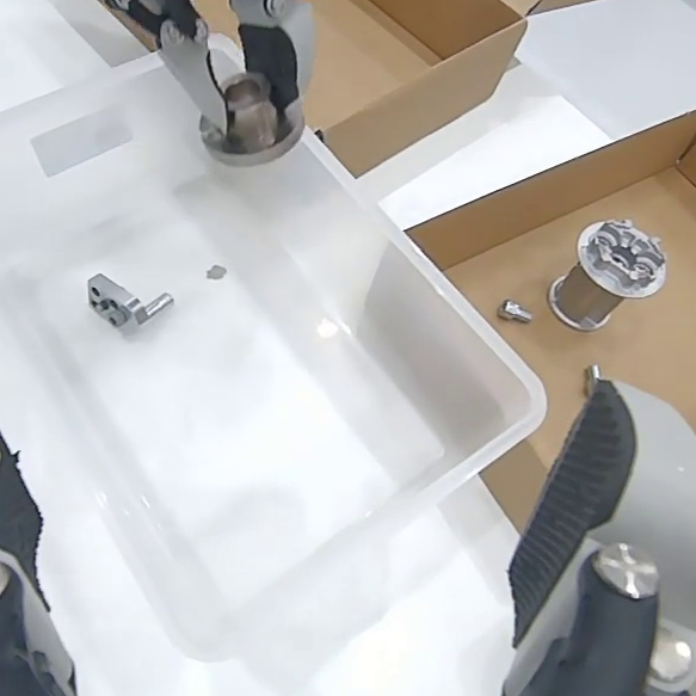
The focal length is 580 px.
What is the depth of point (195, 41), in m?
0.254
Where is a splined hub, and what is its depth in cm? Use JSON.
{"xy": [607, 277], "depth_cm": 34.9}
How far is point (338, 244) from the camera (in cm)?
34.4
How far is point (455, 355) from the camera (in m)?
0.306
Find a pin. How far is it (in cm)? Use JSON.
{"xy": [158, 307], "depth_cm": 36.6}
